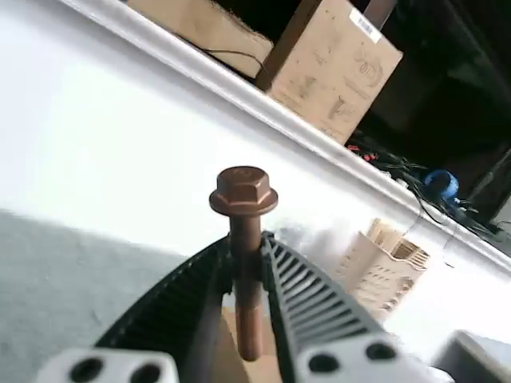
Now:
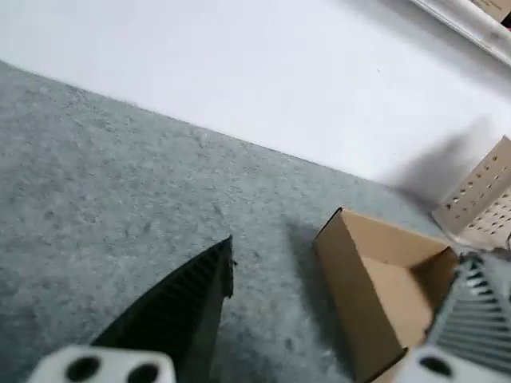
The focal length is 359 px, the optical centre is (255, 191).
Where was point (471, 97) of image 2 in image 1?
[329, 200]
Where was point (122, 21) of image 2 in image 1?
[3, 131]
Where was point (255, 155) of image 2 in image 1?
[141, 257]
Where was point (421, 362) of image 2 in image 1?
on the gripper
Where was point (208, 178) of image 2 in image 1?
[87, 283]
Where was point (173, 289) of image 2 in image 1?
on the gripper
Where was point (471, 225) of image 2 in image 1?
hidden
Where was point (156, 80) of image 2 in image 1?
[35, 186]
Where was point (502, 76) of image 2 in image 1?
[350, 183]
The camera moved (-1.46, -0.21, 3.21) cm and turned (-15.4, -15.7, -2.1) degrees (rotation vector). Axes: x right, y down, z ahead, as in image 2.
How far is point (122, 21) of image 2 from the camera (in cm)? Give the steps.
Same point in image 1: (3, 131)
Lens distortion: small
Corrected for the turn = (3, 131) rotated by (15.4, 15.7, 2.1) degrees = (119, 33)
Disparity in y = 33 - 21 = 12 px
Pixels from centre = 33 - 191 = -158 px
Depth = (focal length · move down - pixels from centre · move ahead) / disparity = (359 · (-0.21) - (-158) · 3.21) / 12 = (-75.39 - (-507.18)) / 12 = 431.79 / 12 = 36.0 cm
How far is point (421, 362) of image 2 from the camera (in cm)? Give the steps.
Same point in image 1: it moves with the camera, so can't triangulate
Estimated depth ≈ 6.8 cm
